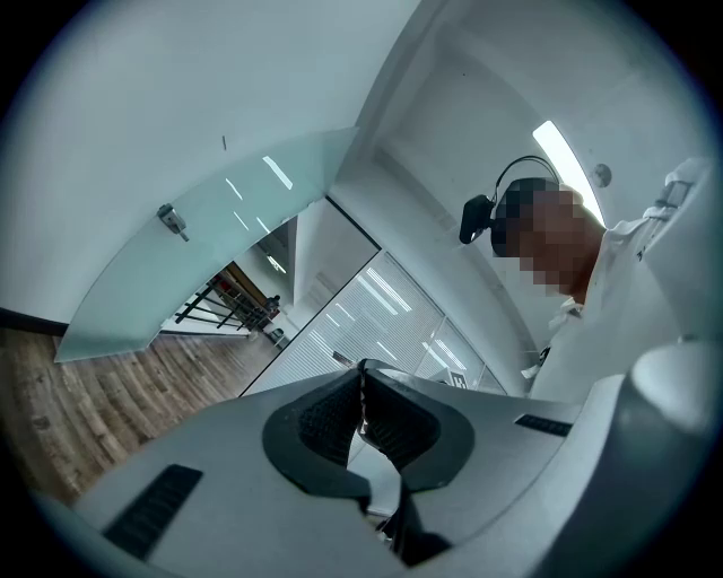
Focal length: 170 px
<question>Give me the depth of the surface at column 419, row 193. Report lengths in centimetres. No need to be exact.</question>
<answer>~205 cm</answer>
<question>Which one is less deep in the scene, the surface at column 450, row 352 or the surface at column 299, row 140?</question>
<answer>the surface at column 299, row 140</answer>
<question>Guess how far the surface at column 247, row 147 is from the lens. Report lengths in centimetres. No need to be exact.</question>
<answer>~57 cm</answer>
<question>Between the surface at column 259, row 383 and the surface at column 454, row 271, what's closest to the camera?</question>
<answer>the surface at column 259, row 383</answer>
